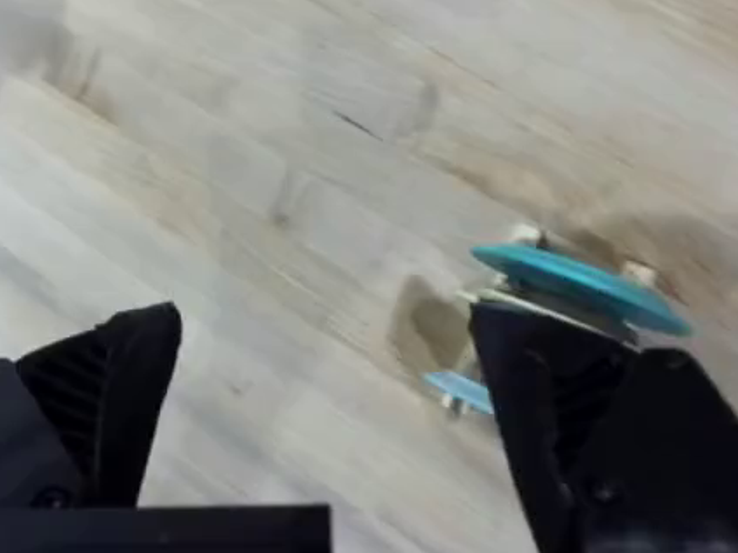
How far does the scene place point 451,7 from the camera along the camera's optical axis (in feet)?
1.361

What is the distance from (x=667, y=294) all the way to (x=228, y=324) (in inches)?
11.40

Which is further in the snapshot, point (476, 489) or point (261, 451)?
point (261, 451)

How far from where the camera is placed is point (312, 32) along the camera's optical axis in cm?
43.9

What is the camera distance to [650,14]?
387mm

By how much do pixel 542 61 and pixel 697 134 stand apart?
0.099m

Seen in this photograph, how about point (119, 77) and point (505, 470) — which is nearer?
point (505, 470)

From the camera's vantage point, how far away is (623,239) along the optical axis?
1.296 feet

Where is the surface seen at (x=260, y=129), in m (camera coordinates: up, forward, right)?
(0.106, 0.451, -0.078)

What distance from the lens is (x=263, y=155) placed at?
451mm

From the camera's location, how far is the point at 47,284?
50.4 cm

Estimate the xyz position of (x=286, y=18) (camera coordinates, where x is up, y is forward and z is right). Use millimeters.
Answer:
(182, 443, -58)

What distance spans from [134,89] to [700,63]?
38.3cm

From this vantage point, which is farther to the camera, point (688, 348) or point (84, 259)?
point (84, 259)

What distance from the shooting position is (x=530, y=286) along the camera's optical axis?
31.8cm

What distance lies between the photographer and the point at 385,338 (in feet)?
1.427

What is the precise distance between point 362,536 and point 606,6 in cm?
37.8

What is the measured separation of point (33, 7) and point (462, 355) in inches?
17.14

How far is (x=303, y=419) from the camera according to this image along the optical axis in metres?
0.453

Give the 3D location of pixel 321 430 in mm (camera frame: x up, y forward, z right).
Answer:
(-109, 449, -34)

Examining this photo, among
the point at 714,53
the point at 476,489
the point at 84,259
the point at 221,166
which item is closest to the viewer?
the point at 714,53

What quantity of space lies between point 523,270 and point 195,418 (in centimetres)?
28.8

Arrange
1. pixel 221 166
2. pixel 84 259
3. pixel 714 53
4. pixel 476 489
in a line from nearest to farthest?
pixel 714 53, pixel 476 489, pixel 221 166, pixel 84 259
